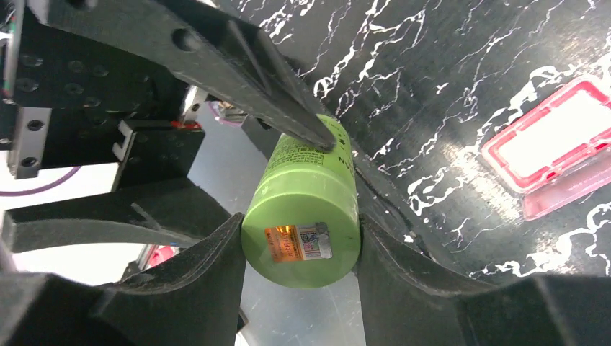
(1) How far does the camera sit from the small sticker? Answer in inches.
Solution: approx. 4.9 inches
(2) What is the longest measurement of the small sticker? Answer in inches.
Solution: approx. 1.0 inches
